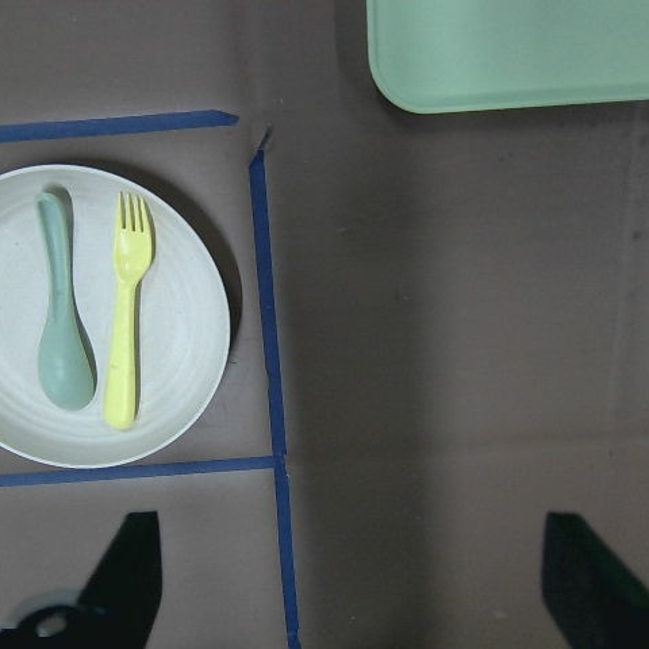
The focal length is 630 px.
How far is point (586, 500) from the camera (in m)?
0.47
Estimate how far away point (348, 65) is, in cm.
38.2
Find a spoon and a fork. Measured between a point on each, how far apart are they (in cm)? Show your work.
Spoon: at (68, 379), depth ≈ 42.7 cm
Fork: at (134, 229), depth ≈ 39.7 cm
Gap across the image ≈ 11.0 cm
Depth gap = 42.7 − 39.7 = 3.0 cm
Straight-line distance = √(gap across the image² + depth gap²) = √(11.0² + 3.0²) = 11.4 cm
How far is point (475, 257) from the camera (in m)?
0.42
